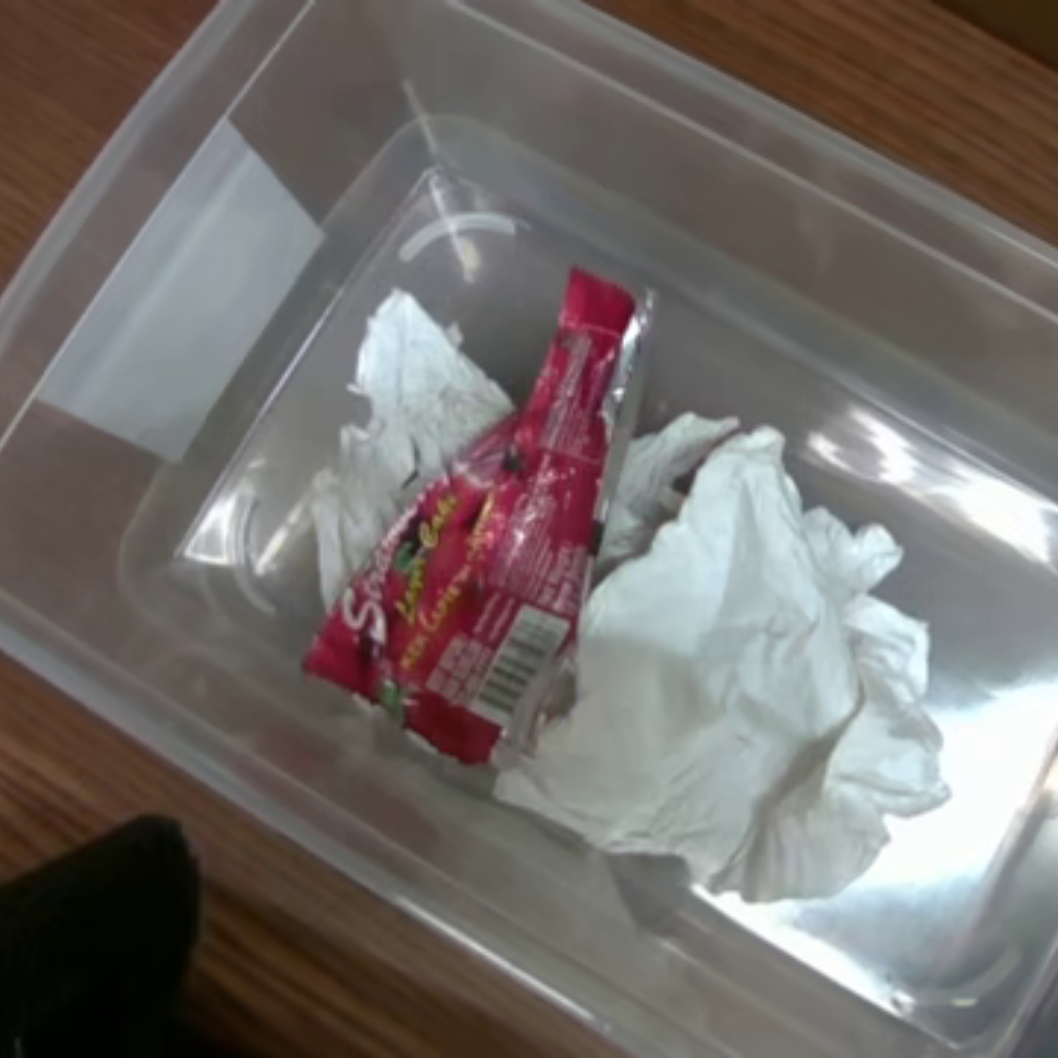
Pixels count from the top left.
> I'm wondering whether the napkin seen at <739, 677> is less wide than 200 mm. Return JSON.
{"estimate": true}
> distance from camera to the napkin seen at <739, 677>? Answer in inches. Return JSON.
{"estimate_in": 10.4}
